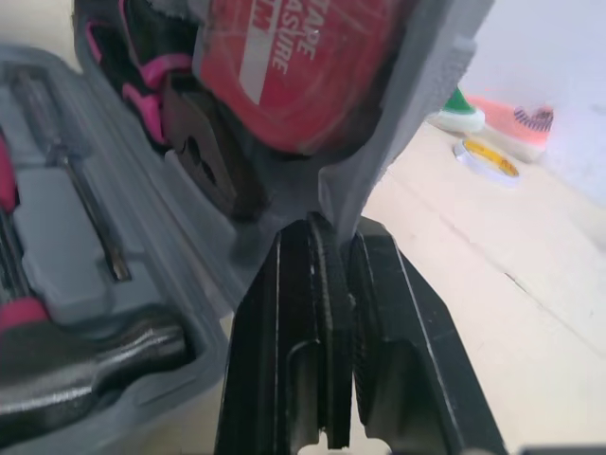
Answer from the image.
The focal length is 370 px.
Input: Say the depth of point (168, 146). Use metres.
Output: I'd say 0.137 metres.
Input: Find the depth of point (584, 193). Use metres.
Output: The depth is 0.535 metres.
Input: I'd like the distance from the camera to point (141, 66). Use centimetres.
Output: That's 13.3 centimetres.
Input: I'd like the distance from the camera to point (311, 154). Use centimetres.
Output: Roughly 8.0 centimetres.
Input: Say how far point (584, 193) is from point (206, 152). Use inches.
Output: Estimated: 24.0 inches.
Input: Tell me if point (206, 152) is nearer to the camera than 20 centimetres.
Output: Yes
